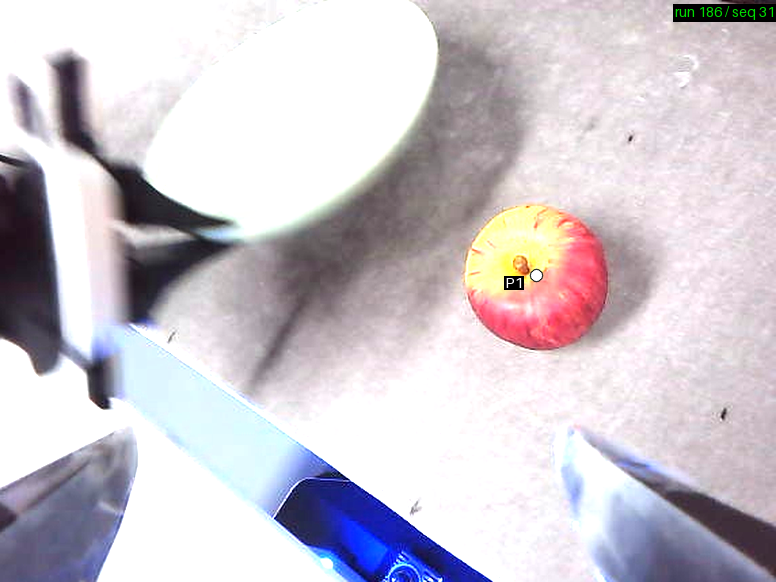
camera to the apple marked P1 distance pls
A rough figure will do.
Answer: Seen from the camera, the apple marked P1 lies at a depth of 29 cm.
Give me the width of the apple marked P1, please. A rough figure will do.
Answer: The real width of the apple marked P1 is roughly 7 cm.
